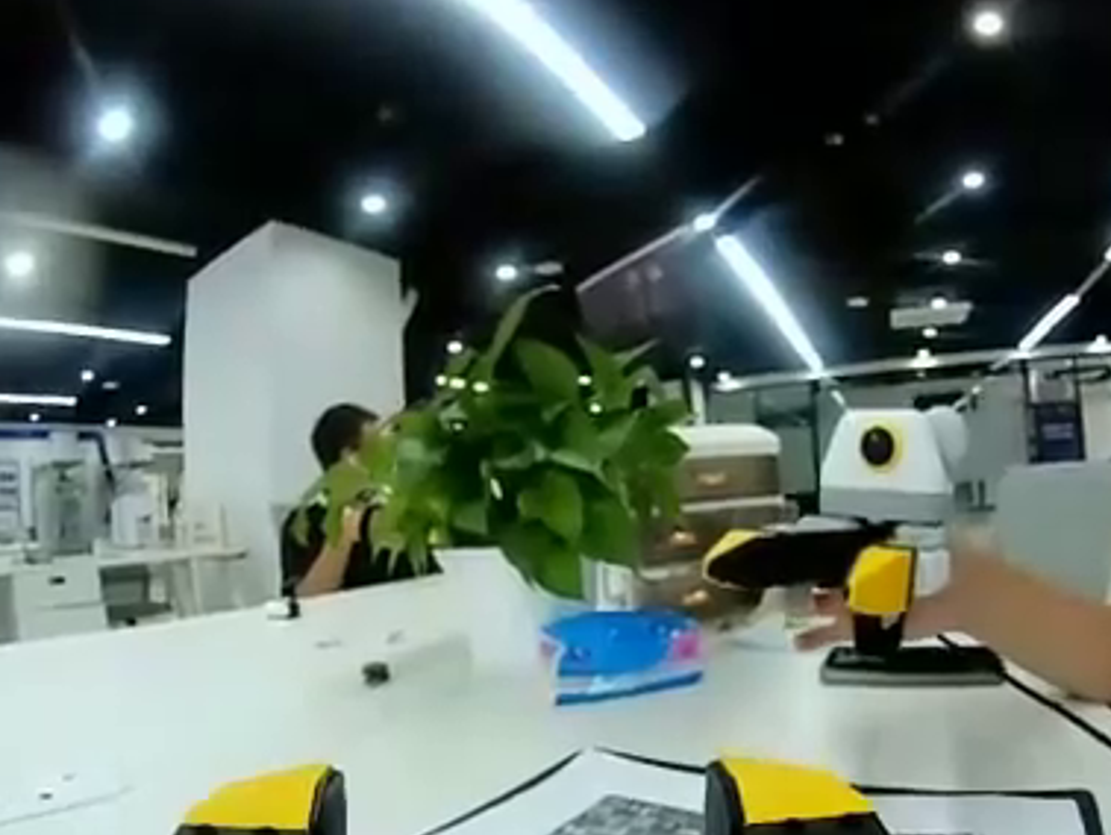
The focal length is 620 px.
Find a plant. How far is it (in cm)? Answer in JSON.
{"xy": [539, 457], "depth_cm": 49.5}
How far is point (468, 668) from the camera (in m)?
0.61
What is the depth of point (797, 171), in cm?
323.8
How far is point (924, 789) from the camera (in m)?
0.25
